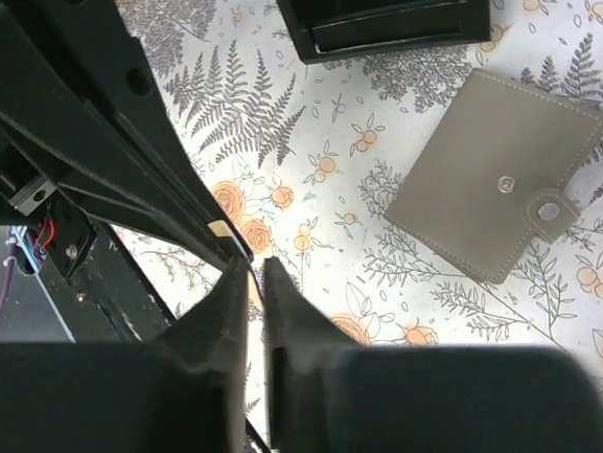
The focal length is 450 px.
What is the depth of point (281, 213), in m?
0.352
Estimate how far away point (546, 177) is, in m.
0.238
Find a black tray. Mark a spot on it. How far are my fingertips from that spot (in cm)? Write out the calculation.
Where the fingertips would meet: pixel (256, 262), depth ≈ 14.9 cm
Black tray: pixel (367, 19), depth ≈ 27.2 cm
Forward = object depth - fingertip depth = 27.2 - 14.9 = 12.3 cm
Right of the fingertips ≈ 6.6 cm
Down from the fingertips ≈ -13.1 cm
Distance = √(forward² + right² + down²) = √(12.3² + 6.6² + (-13.1)²) = 19.1 cm
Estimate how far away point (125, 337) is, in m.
0.446
